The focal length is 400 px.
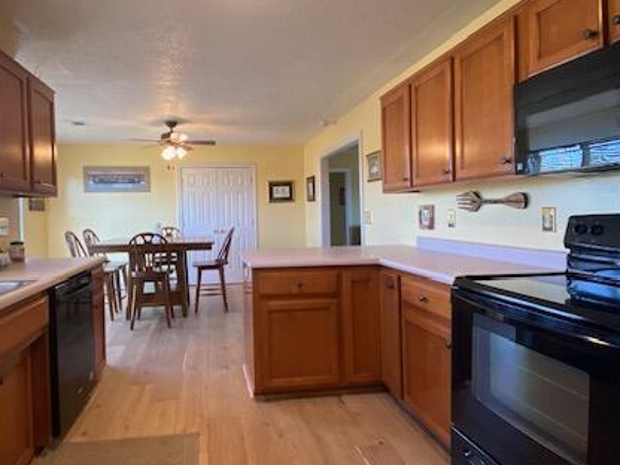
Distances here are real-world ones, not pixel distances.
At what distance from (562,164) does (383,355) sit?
1443 millimetres

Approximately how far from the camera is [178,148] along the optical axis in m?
4.42

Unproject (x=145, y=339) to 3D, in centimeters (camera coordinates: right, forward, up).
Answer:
(-157, 362, -100)

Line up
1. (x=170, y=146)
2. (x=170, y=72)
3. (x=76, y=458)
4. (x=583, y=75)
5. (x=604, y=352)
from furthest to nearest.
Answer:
(x=170, y=146), (x=170, y=72), (x=76, y=458), (x=583, y=75), (x=604, y=352)

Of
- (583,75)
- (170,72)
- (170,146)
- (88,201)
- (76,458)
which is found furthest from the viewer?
(88,201)

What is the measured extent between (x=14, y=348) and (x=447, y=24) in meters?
2.88

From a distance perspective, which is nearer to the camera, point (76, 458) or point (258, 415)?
point (76, 458)

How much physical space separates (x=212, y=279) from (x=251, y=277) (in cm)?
413

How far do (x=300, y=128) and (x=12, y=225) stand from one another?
12.1 feet

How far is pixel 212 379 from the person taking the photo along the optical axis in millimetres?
2783

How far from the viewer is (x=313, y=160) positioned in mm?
6112

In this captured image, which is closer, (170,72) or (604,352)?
(604,352)

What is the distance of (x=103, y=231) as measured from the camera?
5851 mm

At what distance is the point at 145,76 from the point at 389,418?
2976 millimetres

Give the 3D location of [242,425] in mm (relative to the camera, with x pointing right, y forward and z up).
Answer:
(-390, 2201, -1056)

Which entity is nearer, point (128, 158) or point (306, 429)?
point (306, 429)

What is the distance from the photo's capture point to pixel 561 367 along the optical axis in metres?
1.35

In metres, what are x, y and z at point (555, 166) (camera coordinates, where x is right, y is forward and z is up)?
(0.91, 1.68, 0.26)

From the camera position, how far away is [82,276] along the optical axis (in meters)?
2.20

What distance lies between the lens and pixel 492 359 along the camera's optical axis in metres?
1.61

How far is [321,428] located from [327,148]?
12.6 feet

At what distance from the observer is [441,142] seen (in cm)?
238

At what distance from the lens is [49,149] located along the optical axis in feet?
8.40
